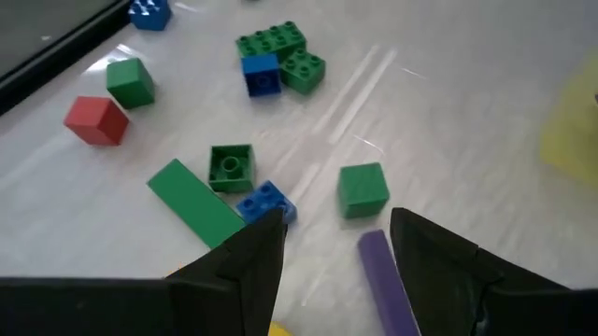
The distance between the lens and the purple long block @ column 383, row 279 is 19 centimetres.
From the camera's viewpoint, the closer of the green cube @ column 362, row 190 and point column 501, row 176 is the green cube @ column 362, row 190.
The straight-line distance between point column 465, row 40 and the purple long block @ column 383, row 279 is 28 centimetres.
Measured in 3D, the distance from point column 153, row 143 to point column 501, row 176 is 30 centimetres.
